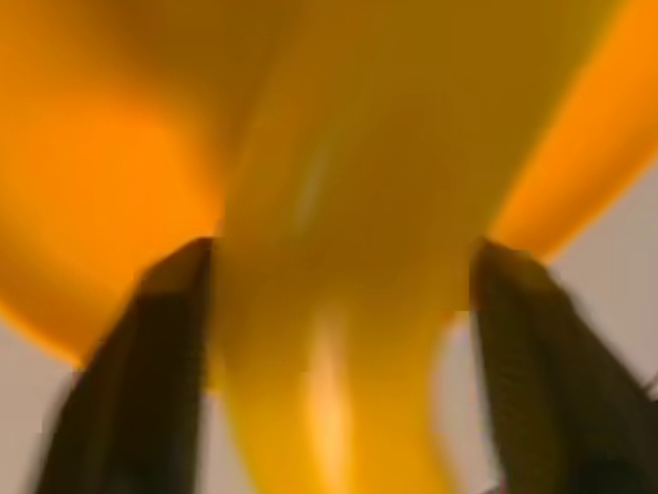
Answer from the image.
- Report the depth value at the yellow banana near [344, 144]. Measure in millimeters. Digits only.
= 103
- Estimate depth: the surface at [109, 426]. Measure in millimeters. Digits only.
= 83
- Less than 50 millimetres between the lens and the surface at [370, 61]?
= No.
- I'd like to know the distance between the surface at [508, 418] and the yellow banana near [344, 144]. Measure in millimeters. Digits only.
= 47
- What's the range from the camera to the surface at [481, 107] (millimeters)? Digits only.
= 106
